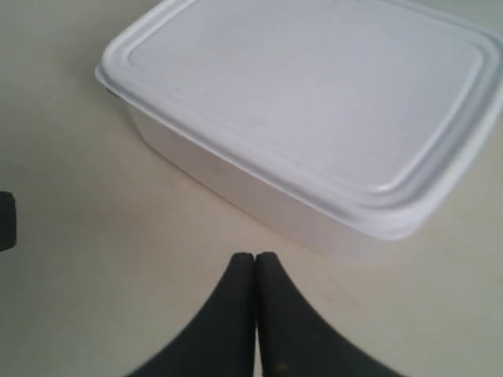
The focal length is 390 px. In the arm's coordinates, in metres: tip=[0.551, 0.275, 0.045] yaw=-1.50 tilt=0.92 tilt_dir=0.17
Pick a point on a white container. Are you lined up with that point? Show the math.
White container: at (324, 114)
Spot straight below the gripper: (269, 331)
Gap right in the image ≈ 0.030 m
Gap up in the image ≈ 0.085 m
Image right, in the arm's axes = (cos(yaw), sin(yaw)) = (cos(-1.50), sin(-1.50)) = (0.071, -0.997)
Image up, in the arm's axes = (-sin(yaw), cos(yaw)) = (0.997, 0.071)
Move = gap right × image right + gap up × image up = 0.030 × (0.071, -0.997) + 0.085 × (0.997, 0.071) = (0.087, -0.024) m
Target = tip + move = (0.551, 0.275) + (0.087, -0.024) = (0.638, 0.251) m
Distance to move = √(0.087² + (-0.024)²) = 0.090 m
Lined up (within 0.02 m)? 0.090 ≥ 0.02, so no
